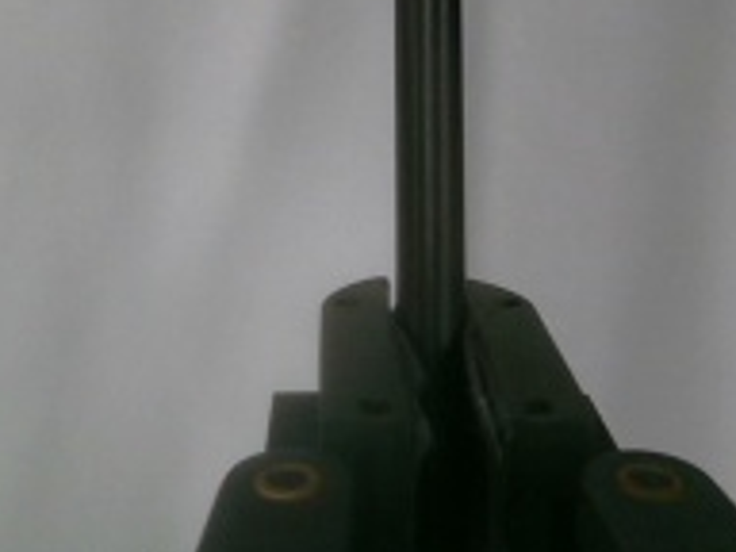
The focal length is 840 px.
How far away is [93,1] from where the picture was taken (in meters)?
0.192

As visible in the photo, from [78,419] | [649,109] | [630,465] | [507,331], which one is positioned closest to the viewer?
[630,465]

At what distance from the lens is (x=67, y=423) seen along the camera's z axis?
0.154 meters

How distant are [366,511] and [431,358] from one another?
0.080 ft

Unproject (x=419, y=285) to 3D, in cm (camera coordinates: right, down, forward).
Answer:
(0.6, 0.1, 10.1)

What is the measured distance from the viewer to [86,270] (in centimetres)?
16.7

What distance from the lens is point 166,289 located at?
0.168 meters

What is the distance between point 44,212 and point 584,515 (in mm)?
135

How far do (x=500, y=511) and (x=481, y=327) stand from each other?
2.6 centimetres

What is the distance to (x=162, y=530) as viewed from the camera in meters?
0.149

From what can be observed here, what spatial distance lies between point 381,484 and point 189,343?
9.4cm

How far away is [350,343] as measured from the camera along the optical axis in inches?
3.72

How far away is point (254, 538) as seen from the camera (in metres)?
0.065

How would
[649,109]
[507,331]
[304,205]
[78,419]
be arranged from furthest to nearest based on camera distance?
1. [649,109]
2. [304,205]
3. [78,419]
4. [507,331]

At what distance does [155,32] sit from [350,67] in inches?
1.80

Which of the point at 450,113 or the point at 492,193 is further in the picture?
the point at 492,193

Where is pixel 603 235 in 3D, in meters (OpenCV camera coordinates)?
(0.052, -0.009, 0.187)

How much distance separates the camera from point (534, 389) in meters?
0.085

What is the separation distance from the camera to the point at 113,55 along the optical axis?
18.7cm

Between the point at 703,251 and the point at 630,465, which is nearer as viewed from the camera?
the point at 630,465

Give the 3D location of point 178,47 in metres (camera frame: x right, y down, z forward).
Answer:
(-0.044, -0.052, 0.191)

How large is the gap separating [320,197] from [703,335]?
0.088 meters

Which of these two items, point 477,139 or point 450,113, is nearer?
point 450,113
